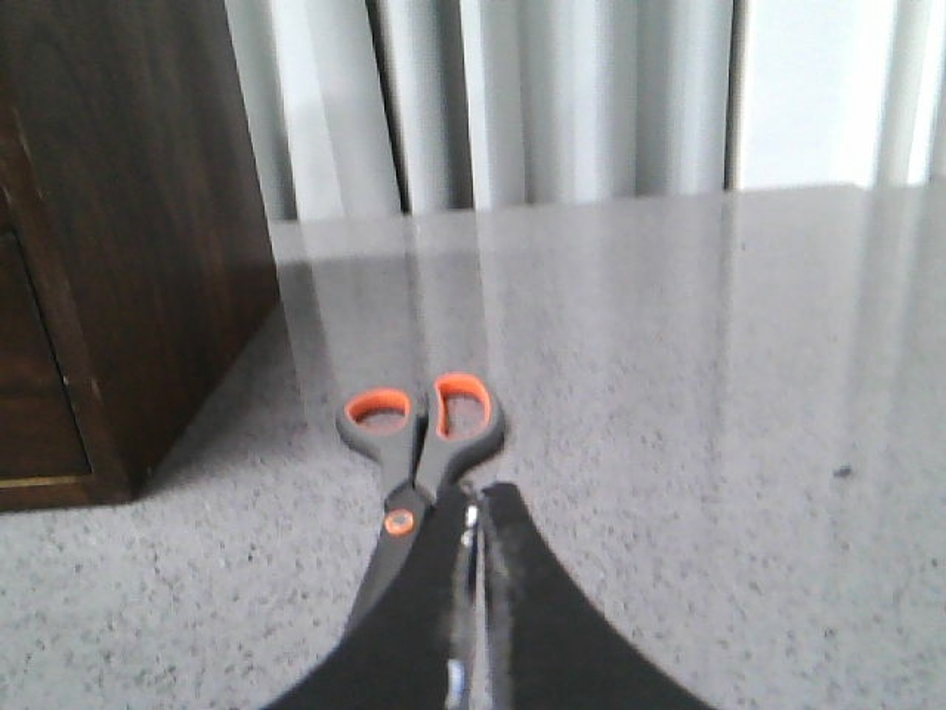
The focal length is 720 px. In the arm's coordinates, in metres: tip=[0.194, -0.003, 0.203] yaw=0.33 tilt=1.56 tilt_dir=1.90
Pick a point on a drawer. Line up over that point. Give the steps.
Drawer: pixel (40, 444)
Spot straight below the gripper: below the picture
Gap right in the picture ≈ -0.180 m
Gap up in the picture ≈ 0.163 m
Picture right, in the arm's axes = (cos(yaw), sin(yaw)) = (cos(0.33), sin(0.33)) = (0.946, 0.324)
Picture up, in the arm's axes = (-sin(yaw), cos(yaw)) = (-0.324, 0.946)
Move = gap right × picture right + gap up × picture up = -0.180 × (0.946, 0.324) + 0.163 × (-0.324, 0.946) = (-0.223, 0.096) m
Target = tip + move = (0.194, -0.003) + (-0.223, 0.096) = (-0.029, 0.093) m
Length of the move = √((-0.223)² + 0.096²) = 0.243 m
Lined up already (within 0.02 m)? 0.243 ≥ 0.02, so no
